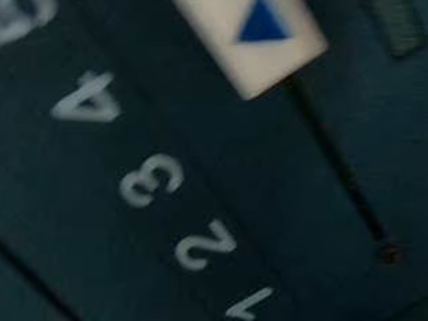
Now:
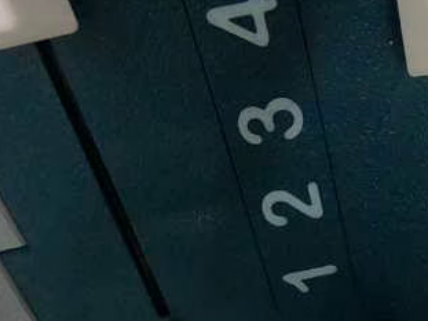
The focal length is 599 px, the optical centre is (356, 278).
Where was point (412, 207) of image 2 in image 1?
moved
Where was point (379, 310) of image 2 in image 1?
moved
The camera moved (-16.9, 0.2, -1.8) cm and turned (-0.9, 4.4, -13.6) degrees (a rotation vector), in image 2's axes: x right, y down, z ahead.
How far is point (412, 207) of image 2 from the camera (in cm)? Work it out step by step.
Same point in image 1: it moved, so can't triangulate
Depth: about 11.0 cm
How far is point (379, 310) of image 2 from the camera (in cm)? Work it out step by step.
Same point in image 1: it moved, so can't triangulate
Depth: about 12.3 cm
